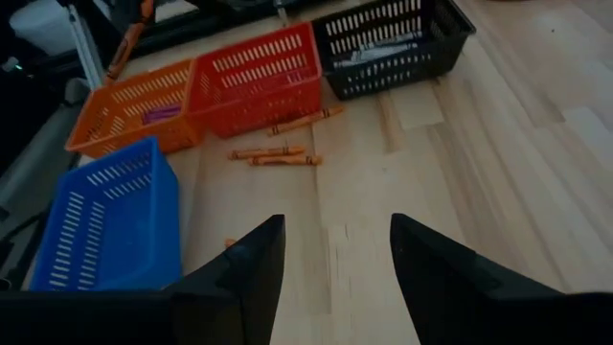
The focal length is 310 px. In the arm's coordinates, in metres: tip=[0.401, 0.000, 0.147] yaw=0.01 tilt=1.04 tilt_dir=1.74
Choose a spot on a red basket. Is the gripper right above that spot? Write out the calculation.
Red basket: pixel (275, 75)
Spot straight below the gripper: (376, 323)
Gap right in the picture ≈ -0.093 m
Gap up in the picture ≈ 0.303 m
Picture right, in the arm's axes = (cos(yaw), sin(yaw)) = (cos(0.01), sin(0.01)) = (1.000, 0.010)
Picture up, in the arm's axes = (-sin(yaw), cos(yaw)) = (-0.010, 1.000)
Move = gap right × picture right + gap up × picture up = -0.093 × (1.000, 0.010) + 0.303 × (-0.010, 1.000) = (-0.096, 0.302) m
New position = tip + move = (0.401, 0.000) + (-0.096, 0.302) = (0.305, 0.302) m
Length of the move = √((-0.096)² + 0.302²) = 0.317 m
Lined up (within 0.02 m)? 0.317 ≥ 0.02, so no
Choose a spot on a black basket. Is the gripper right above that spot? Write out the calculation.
Black basket: pixel (428, 23)
Spot straight below the gripper: (376, 323)
Gap right in the picture ≈ 0.105 m
Gap up in the picture ≈ 0.321 m
Picture right, in the arm's axes = (cos(yaw), sin(yaw)) = (cos(0.01), sin(0.01)) = (1.000, 0.010)
Picture up, in the arm's axes = (-sin(yaw), cos(yaw)) = (-0.010, 1.000)
Move = gap right × picture right + gap up × picture up = 0.105 × (1.000, 0.010) + 0.321 × (-0.010, 1.000) = (0.102, 0.322) m
New position = tip + move = (0.401, 0.000) + (0.102, 0.322) = (0.503, 0.322) m
Length of the move = √(0.102² + 0.322²) = 0.338 m
Lined up (within 0.02 m)? 0.338 ≥ 0.02, so no
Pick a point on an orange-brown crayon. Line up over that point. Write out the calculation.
Orange-brown crayon: pixel (330, 111)
Spot straight below the gripper: (376, 323)
Gap right in the picture ≈ -0.023 m
Gap up in the picture ≈ 0.216 m
Picture right, in the arm's axes = (cos(yaw), sin(yaw)) = (cos(0.01), sin(0.01)) = (1.000, 0.010)
Picture up, in the arm's axes = (-sin(yaw), cos(yaw)) = (-0.010, 1.000)
Move = gap right × picture right + gap up × picture up = -0.023 × (1.000, 0.010) + 0.216 × (-0.010, 1.000) = (-0.025, 0.216) m
New position = tip + move = (0.401, 0.000) + (-0.025, 0.216) = (0.376, 0.216) m
Length of the move = √((-0.025)² + 0.216²) = 0.217 m
Lined up to begin with (within 0.02 m)? 0.217 ≥ 0.02, so no
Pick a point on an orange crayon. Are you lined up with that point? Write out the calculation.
Orange crayon: pixel (294, 149)
Spot straight below the gripper: (376, 323)
Gap right in the picture ≈ -0.063 m
Gap up in the picture ≈ 0.169 m
Picture right, in the arm's axes = (cos(yaw), sin(yaw)) = (cos(0.01), sin(0.01)) = (1.000, 0.010)
Picture up, in the arm's axes = (-sin(yaw), cos(yaw)) = (-0.010, 1.000)
Move = gap right × picture right + gap up × picture up = -0.063 × (1.000, 0.010) + 0.169 × (-0.010, 1.000) = (-0.065, 0.168) m
New position = tip + move = (0.401, 0.000) + (-0.065, 0.168) = (0.336, 0.168) m
Length of the move = √((-0.065)² + 0.168²) = 0.180 m
Lined up (within 0.02 m)? 0.180 ≥ 0.02, so no
